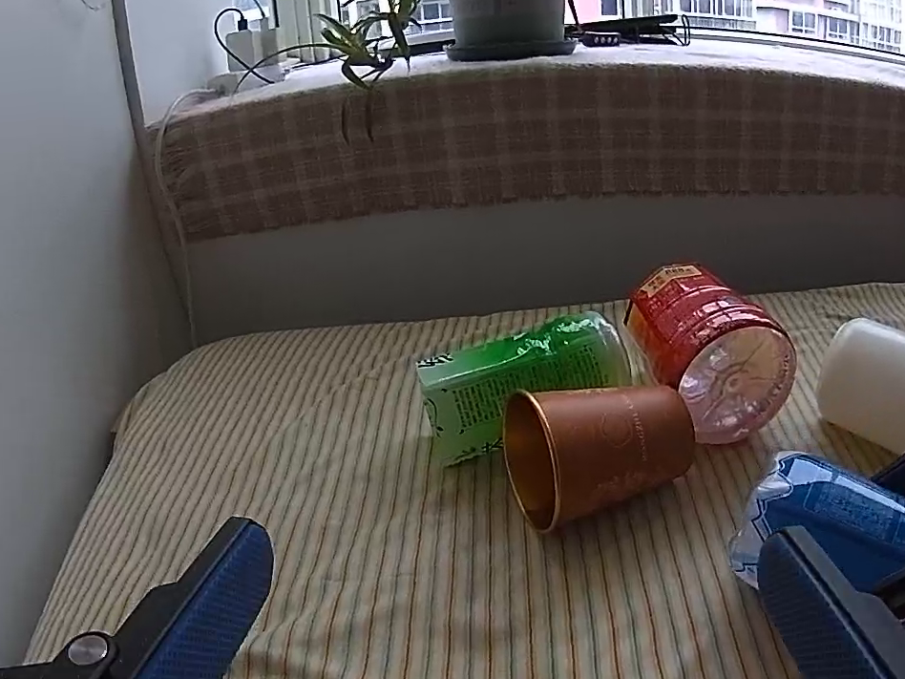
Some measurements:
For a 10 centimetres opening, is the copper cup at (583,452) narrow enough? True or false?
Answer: True
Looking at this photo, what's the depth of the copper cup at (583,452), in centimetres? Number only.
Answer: 25.9
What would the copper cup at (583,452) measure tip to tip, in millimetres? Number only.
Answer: 98
